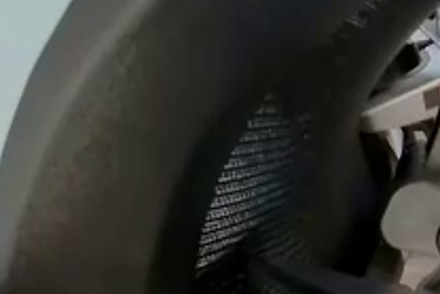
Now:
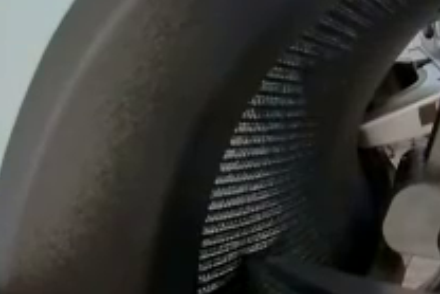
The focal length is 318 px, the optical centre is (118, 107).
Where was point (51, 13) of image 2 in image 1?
[24, 40]
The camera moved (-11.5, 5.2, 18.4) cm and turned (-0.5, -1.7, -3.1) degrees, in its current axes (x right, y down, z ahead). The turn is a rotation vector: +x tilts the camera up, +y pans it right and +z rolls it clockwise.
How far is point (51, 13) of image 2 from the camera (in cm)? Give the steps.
Match in image 1: (24, 40)
Lens distortion: small
Corrected for the turn = (24, 40) rotated by (0.5, 1.7, 3.1) degrees = (38, 33)
Shift in y = 33 − 13 = 20 px
Pixels from centre = 33 − 107 = -74 px
Depth = (focal length × move down − pixels from centre × move ahead) ÷ shift = (318 × 5.2 − (-74) × 18.4) ÷ 20 = (1653.6 − (-1361.6)) ÷ 20 = 3015.2 ÷ 20 = 150.8 cm
